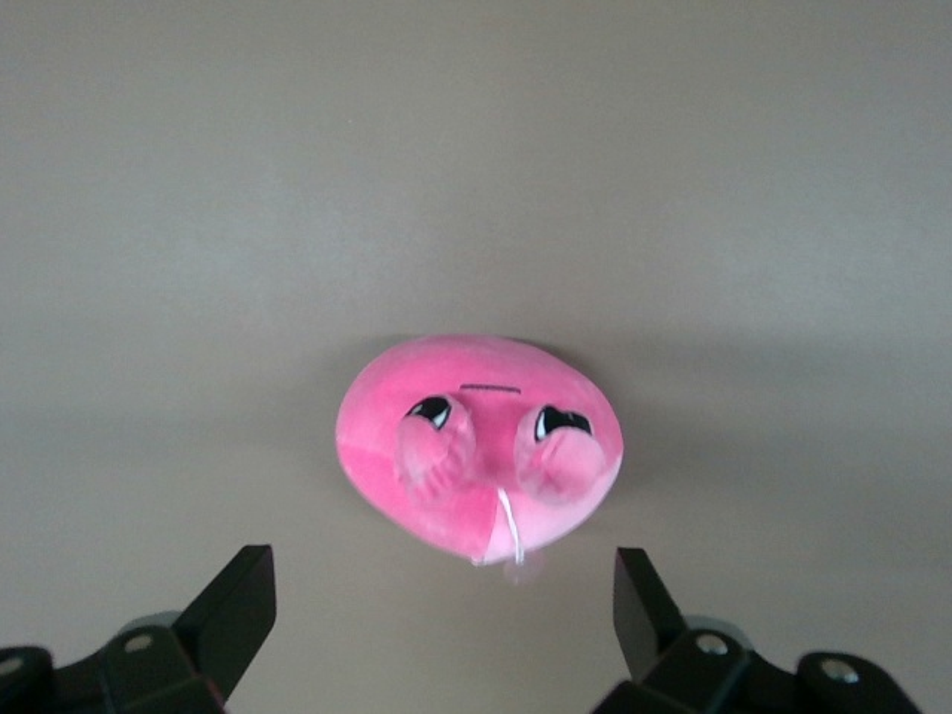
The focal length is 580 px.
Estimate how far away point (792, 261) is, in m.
0.437
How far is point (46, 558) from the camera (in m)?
0.477
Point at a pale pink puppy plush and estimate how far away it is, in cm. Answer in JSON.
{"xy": [484, 445], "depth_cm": 31.2}
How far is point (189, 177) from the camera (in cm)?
43.7
